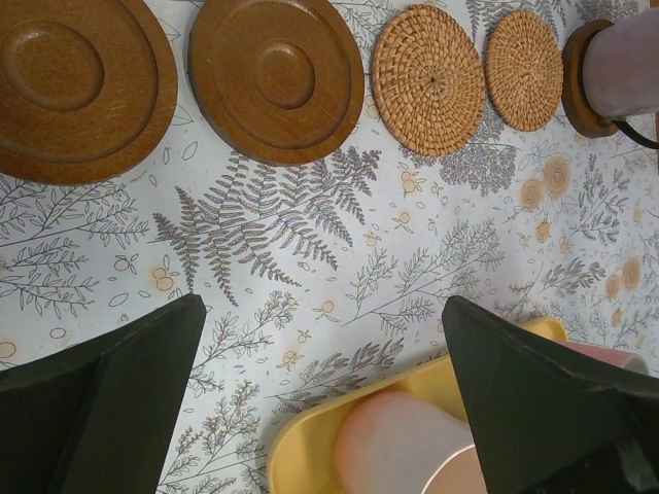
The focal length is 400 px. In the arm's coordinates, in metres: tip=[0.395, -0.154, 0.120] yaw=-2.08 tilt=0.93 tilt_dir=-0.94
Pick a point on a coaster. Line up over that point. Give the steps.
Coaster: pixel (577, 83)
Spot straight below the gripper: (238, 274)
Gap right in the picture ≈ 0.312 m
Gap up in the picture ≈ 0.162 m
Picture right, in the arm's axes = (cos(yaw), sin(yaw)) = (cos(-2.08), sin(-2.08)) = (-0.487, -0.873)
Picture up, in the arm's axes = (-sin(yaw), cos(yaw)) = (0.873, -0.487)
Move = gap right × picture right + gap up × picture up = 0.312 × (-0.487, -0.873) + 0.162 × (0.873, -0.487) = (-0.011, -0.351) m
Goal = tip + move = (0.395, -0.154) + (-0.011, -0.351) = (0.384, -0.505) m
Distance to move = √((-0.011)² + (-0.351)²) = 0.351 m
Lined up already (within 0.02 m)? 0.351 ≥ 0.02, so no
